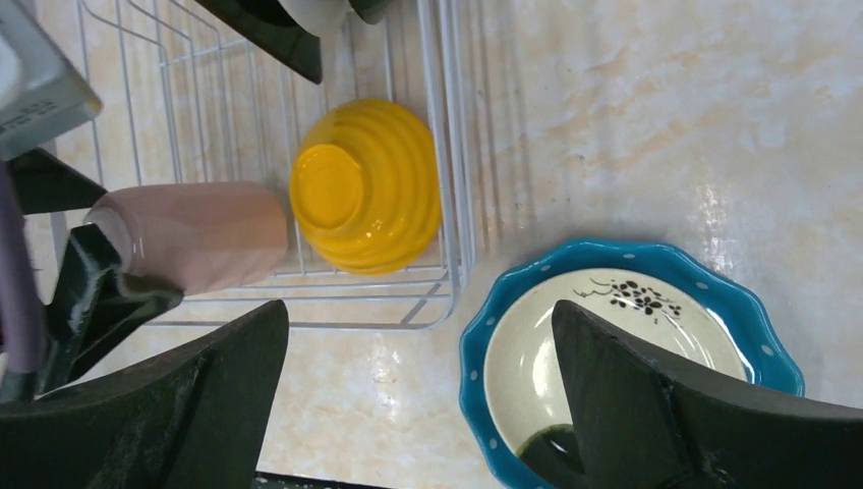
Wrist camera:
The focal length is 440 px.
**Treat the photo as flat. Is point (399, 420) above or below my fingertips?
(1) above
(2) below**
2

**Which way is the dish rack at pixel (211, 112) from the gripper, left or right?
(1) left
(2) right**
1

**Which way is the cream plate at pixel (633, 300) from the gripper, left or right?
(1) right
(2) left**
1

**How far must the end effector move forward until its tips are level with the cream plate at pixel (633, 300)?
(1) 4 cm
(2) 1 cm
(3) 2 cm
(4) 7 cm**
4

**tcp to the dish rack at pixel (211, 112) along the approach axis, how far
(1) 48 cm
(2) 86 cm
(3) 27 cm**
3

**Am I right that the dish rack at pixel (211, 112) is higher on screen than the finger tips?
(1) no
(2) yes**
2

